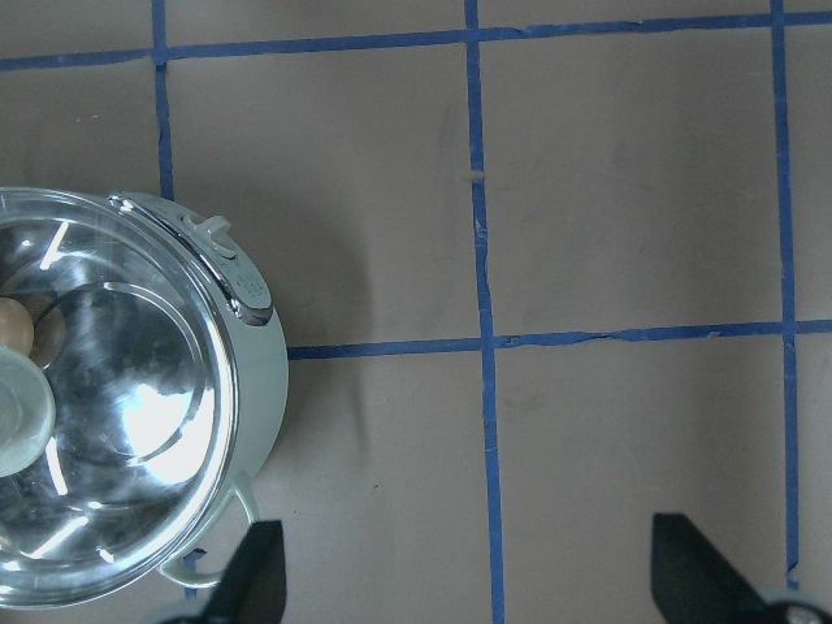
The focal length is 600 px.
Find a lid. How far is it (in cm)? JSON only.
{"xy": [117, 416], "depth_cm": 43.2}
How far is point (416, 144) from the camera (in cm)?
46.3
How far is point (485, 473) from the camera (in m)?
0.472
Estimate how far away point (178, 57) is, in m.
0.461
